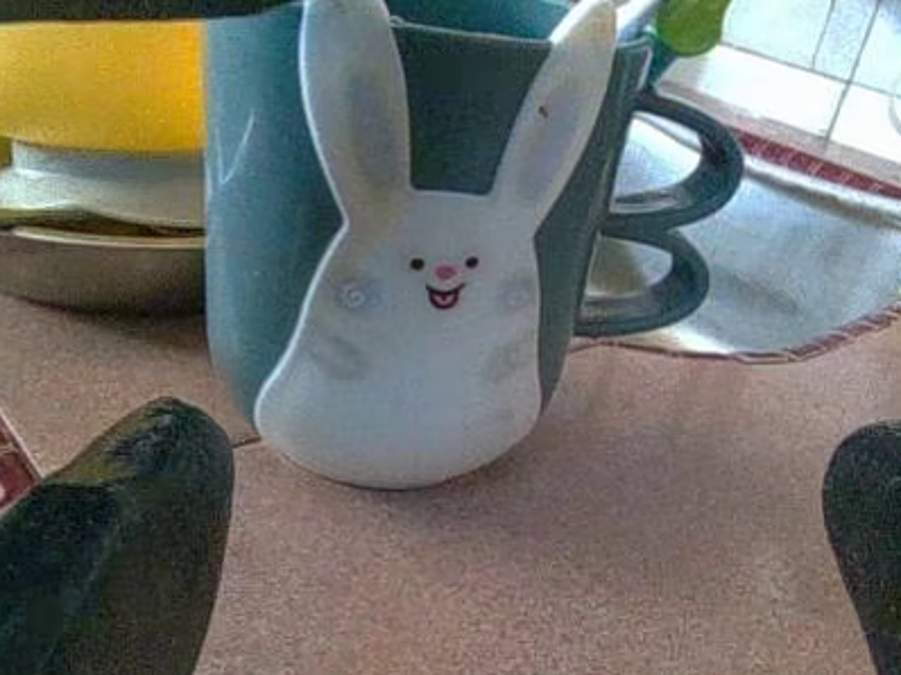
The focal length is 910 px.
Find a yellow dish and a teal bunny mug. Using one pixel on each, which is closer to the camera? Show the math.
Yellow dish: at (62, 87), depth ~ 23.1 cm
Teal bunny mug: at (419, 132), depth ~ 14.1 cm
Comparison: 14.1 < 23.1
Closer: teal bunny mug
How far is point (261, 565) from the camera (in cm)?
16.9
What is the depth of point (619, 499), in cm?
20.5
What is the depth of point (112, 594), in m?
0.066
